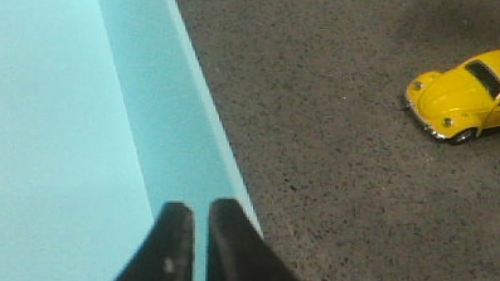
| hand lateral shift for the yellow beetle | right by 0.190 m |
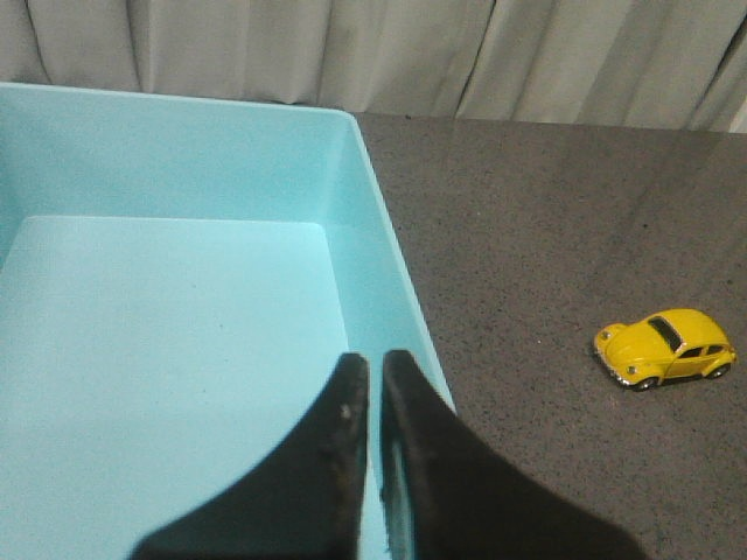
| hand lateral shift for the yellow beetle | right by 0.216 m |
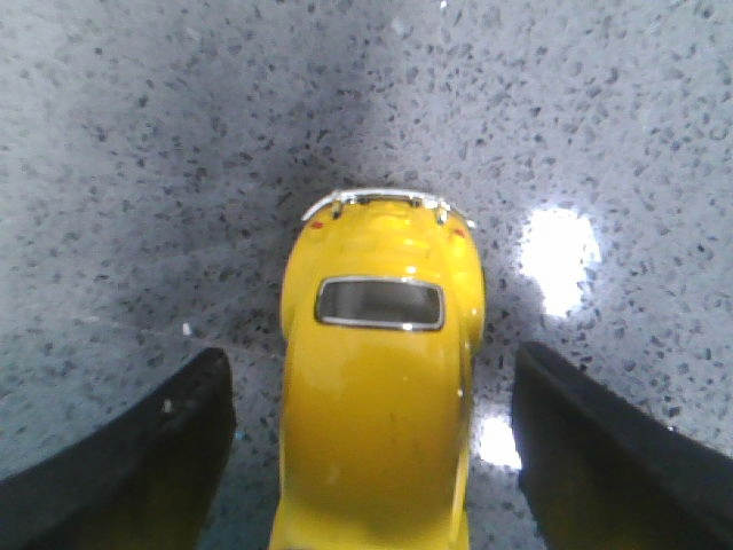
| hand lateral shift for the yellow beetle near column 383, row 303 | right by 0.004 m |
